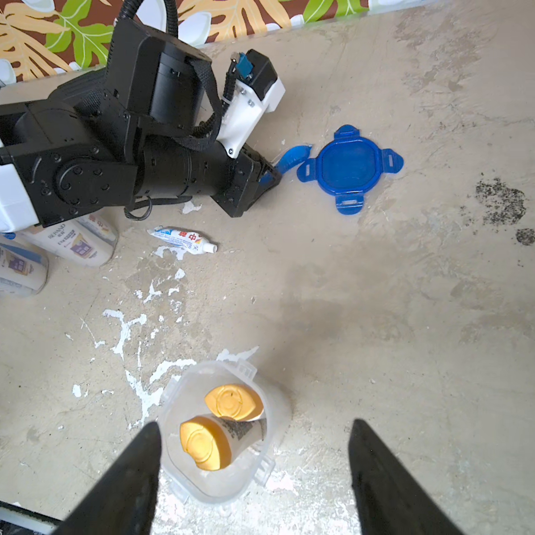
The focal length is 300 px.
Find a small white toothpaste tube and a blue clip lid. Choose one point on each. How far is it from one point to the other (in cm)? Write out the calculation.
Small white toothpaste tube: at (193, 242), depth ~ 41.1 cm
Blue clip lid: at (350, 164), depth ~ 39.4 cm
Difference across the image ~ 22.9 cm
Depth difference = 41.1 - 39.4 = 1.7 cm
Total distance = sqrt(difference across the image**2 + depth difference**2) = sqrt(22.9**2 + 1.7**2) = 23.0 cm
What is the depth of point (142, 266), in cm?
43.2
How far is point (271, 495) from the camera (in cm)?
29.8
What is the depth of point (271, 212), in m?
0.41
